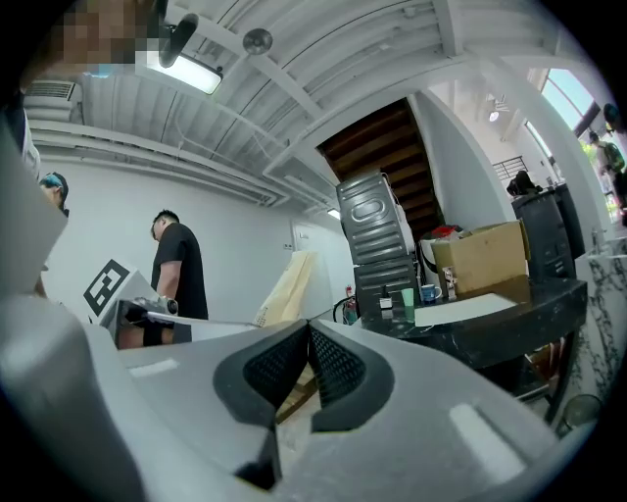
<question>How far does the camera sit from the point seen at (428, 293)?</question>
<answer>approximately 25.7 inches</answer>
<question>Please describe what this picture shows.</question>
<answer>A wide-angle view from a gripper shows a white-walled room with a person in a black T-shirt, stacked dark cases, and a black table bearing a cardboard box and several small items.</answer>
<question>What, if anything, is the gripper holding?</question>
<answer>Nothing is visibly held.</answer>
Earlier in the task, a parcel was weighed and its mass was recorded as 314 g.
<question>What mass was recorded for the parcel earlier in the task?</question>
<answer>314 g</answer>
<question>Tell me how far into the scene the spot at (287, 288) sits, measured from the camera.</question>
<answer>approximately 6.6 inches</answer>
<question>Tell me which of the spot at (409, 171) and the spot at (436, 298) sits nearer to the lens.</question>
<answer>the spot at (436, 298)</answer>
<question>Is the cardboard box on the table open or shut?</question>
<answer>The cardboard box is open.</answer>
